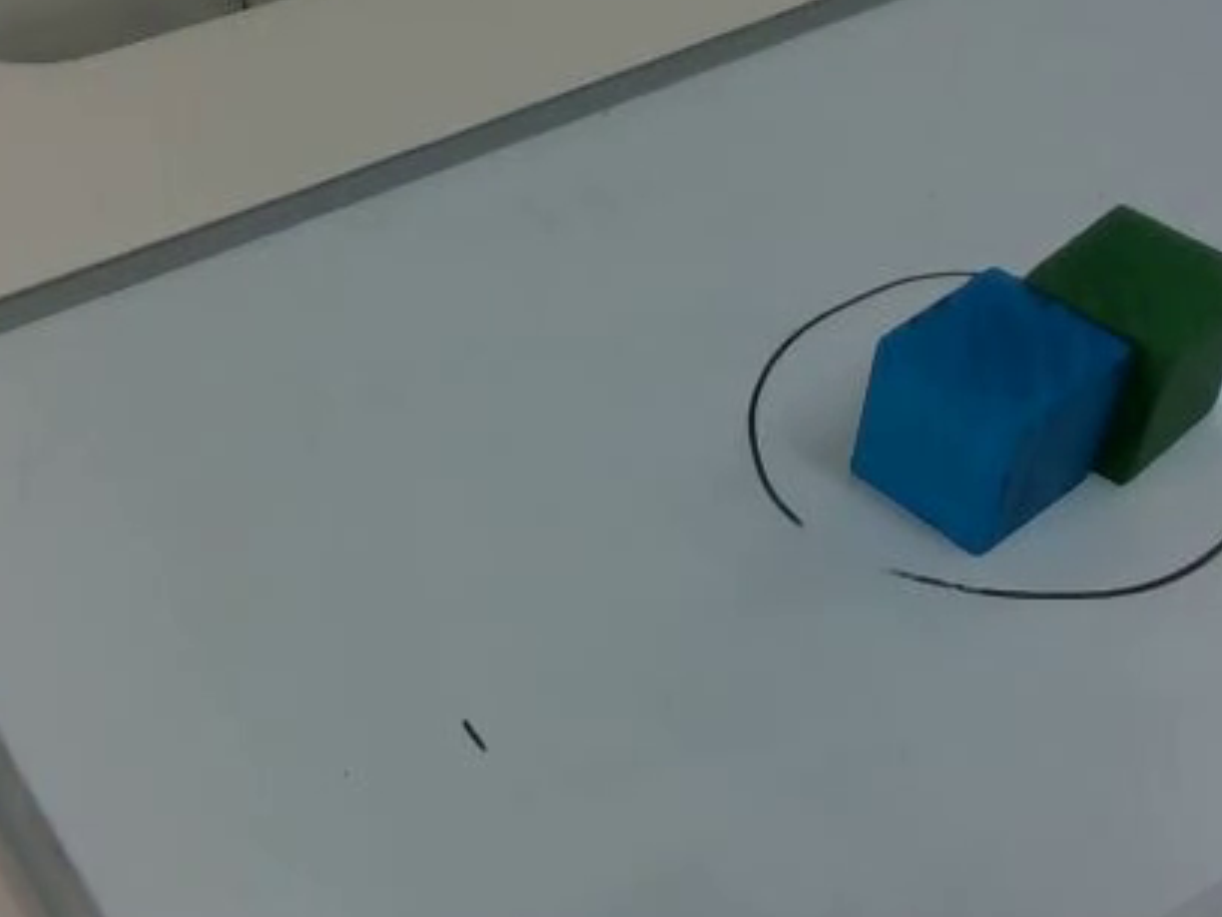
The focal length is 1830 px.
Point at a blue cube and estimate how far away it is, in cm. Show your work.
Location: (989, 388)
Endpoints: (920, 516), (1047, 299)
Size in the image = sqrt((1047 - 920)**2 + (516 - 299)**2) = 251 px
Actual size ~ 6.8 cm
Distance = focal length * actual size / size in the image = 1830 * 6.8 / 251 = 49.6 cm
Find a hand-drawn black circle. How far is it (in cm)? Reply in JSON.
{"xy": [1202, 558], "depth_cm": 52.3}
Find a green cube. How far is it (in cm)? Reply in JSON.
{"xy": [1178, 298], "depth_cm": 51.3}
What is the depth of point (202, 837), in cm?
46.4
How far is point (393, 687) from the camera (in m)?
0.494
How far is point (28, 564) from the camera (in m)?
0.525
